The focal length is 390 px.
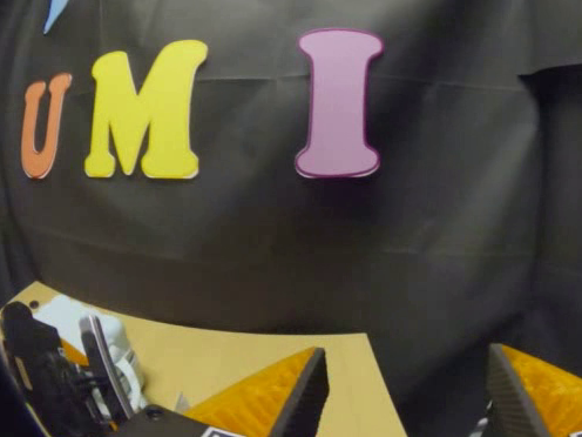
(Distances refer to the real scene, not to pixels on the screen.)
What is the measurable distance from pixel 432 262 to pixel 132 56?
0.840m

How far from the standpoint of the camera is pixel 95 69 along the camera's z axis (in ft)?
2.469

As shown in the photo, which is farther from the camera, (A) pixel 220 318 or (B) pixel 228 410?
(A) pixel 220 318

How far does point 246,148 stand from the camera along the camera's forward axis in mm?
752

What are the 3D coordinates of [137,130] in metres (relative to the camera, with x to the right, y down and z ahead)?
(-0.342, -0.204, 0.771)

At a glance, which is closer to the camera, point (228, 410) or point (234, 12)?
point (228, 410)

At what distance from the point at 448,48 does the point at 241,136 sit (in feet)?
1.535

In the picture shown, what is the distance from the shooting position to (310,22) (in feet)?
2.255

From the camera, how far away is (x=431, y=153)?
0.717 m

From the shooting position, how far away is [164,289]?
0.833 meters

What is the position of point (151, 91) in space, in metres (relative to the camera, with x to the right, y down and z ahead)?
(-0.314, -0.295, 0.749)

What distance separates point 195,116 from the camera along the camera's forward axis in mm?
752

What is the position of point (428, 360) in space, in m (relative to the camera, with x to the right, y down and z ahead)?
(0.305, 0.382, 0.811)

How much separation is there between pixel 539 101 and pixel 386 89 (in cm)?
34.2

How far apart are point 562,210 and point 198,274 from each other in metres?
0.770

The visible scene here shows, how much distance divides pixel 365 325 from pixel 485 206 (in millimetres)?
392

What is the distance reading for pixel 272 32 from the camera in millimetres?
699

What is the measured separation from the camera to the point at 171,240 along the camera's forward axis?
80.5 cm

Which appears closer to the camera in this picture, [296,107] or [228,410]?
[228,410]

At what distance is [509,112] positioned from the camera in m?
0.686

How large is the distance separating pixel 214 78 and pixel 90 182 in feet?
1.266
